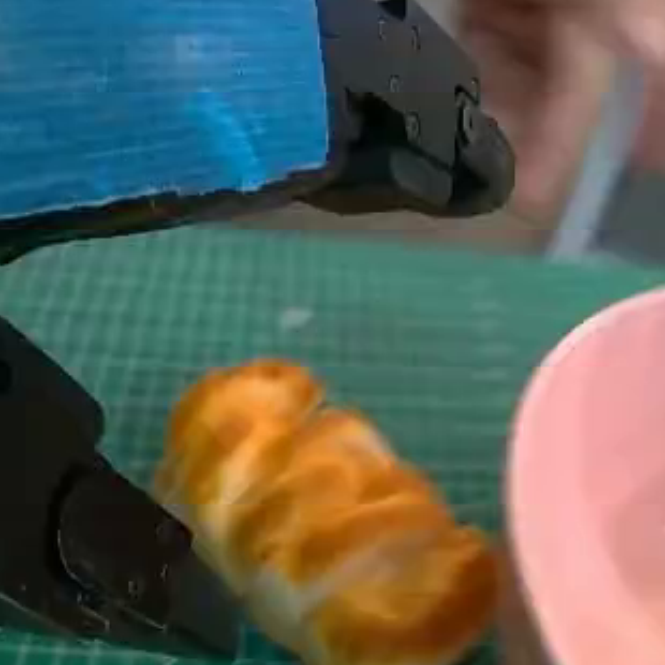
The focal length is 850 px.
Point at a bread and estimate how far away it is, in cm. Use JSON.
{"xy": [350, 565], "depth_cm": 21.1}
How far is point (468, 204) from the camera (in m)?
0.13
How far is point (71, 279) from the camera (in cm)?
35.9
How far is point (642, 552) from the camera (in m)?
0.26
